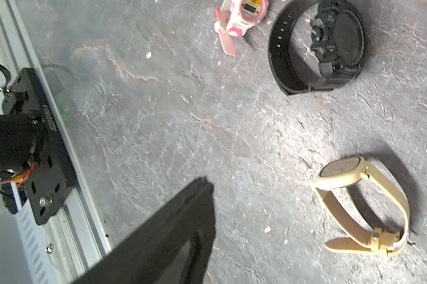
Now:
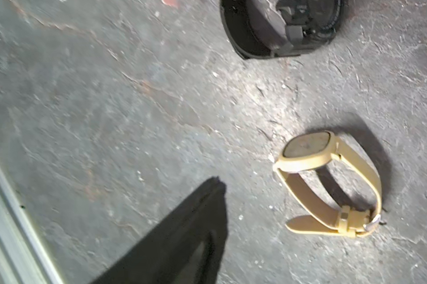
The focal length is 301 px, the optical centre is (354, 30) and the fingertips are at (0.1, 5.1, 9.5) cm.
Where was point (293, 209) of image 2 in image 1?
[331, 232]
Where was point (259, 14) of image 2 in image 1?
[299, 58]
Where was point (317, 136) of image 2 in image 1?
[349, 160]
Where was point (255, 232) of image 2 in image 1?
[298, 256]
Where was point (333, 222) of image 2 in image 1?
[366, 240]
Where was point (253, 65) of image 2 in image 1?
[295, 101]
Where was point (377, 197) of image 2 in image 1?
[405, 219]
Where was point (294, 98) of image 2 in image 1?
[329, 128]
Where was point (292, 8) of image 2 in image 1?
[323, 48]
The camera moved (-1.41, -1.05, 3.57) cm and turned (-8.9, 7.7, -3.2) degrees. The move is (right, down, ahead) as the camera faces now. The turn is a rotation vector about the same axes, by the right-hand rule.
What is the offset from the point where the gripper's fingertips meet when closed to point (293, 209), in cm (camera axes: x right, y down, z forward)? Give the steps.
In image 1: (331, 232)
Lens distortion: small
With the camera's turn undone = (331, 232) rotated by (8.9, -7.7, 3.2) degrees = (284, 171)
Parallax in y = 171 - 209 = -38 px
Pixels from centre = 171 - 30 = 141 px
Depth = (focal length * move down - pixels from centre * move ahead) / parallax = (301 * (-1.05) - 141 * 3.57) / (-38) = (-316.05 - 503.37) / (-38) = -819.42 / (-38) = 21.6 cm
Right of the camera ~ -4.4 cm
Down from the camera ~ 12.0 cm
Offset = (right, down, depth) - fingertips = (-4.4, 12.0, 21.6) - (0.1, 5.1, 9.5) = (-4.5, 6.9, 12.1) cm
Is that point where the fingertips would close? no
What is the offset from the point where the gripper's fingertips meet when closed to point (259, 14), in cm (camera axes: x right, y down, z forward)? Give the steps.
In image 1: (299, 58)
Lens distortion: small
With the camera's turn undone = (299, 58) rotated by (8.9, -7.7, 3.2) degrees = (256, 7)
Parallax in y = 7 - 14 = -7 px, too small to triangulate
Depth ~ 22.0 cm
Right of the camera ~ -7.0 cm
Down from the camera ~ -1.0 cm
Offset = (right, down, depth) - fingertips = (-7.0, -1.0, 22.0) - (0.1, 5.1, 9.5) = (-7.1, -6.1, 12.5) cm
Is that point where the fingertips would close? no
